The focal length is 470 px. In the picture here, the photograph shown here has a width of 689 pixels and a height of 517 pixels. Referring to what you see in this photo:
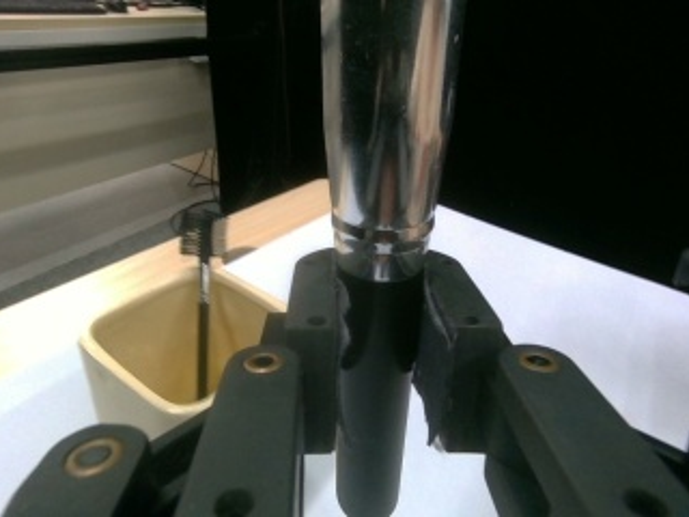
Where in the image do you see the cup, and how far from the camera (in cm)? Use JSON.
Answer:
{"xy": [156, 360], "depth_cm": 24.6}

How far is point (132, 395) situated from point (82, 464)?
13.8 centimetres

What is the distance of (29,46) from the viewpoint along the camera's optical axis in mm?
846

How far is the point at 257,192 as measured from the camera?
1.559m

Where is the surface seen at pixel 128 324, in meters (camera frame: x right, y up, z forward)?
(-0.105, -0.032, 0.223)

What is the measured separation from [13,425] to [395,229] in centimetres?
30.7

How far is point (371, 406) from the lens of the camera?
97 millimetres

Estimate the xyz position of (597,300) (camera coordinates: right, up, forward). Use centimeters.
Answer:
(25.0, -4.2, 46.9)

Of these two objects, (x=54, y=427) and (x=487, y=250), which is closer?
(x=54, y=427)

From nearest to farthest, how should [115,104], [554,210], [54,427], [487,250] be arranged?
[54,427]
[487,250]
[554,210]
[115,104]

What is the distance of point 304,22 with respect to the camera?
49.60 inches

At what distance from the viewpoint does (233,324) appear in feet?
0.844

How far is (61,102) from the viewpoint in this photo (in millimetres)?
1269

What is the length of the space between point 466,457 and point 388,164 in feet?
0.901

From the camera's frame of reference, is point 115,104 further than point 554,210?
Yes

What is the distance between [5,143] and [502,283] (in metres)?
1.311

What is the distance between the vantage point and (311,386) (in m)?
0.074

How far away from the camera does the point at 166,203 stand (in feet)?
6.180
